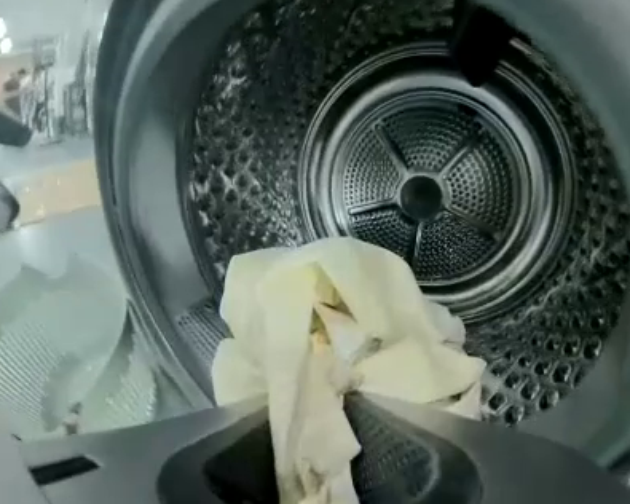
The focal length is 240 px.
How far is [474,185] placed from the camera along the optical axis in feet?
1.420

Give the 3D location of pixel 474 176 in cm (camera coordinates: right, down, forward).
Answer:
(32.2, -16.0, 42.9)

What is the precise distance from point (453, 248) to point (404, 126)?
28.3cm

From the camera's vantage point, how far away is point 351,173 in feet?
1.821

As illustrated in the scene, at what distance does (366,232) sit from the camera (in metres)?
0.590

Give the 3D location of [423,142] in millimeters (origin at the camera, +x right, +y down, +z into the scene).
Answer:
(225, -234, 462)

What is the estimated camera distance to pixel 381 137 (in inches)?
19.65

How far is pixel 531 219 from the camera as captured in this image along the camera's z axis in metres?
0.362

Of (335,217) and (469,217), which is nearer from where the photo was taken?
(469,217)

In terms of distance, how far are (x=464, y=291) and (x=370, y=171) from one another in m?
0.339

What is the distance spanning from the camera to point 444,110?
41.7cm

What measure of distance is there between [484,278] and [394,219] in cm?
23.7

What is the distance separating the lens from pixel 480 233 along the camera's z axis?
44.3 cm

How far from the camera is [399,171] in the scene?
19.87 inches

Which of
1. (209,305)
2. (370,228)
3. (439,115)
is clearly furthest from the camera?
(370,228)

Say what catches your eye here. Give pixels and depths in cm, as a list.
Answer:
- perforated steel drum (423, 192): 49.2 cm

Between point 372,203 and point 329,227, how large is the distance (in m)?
0.119

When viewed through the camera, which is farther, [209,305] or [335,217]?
[335,217]
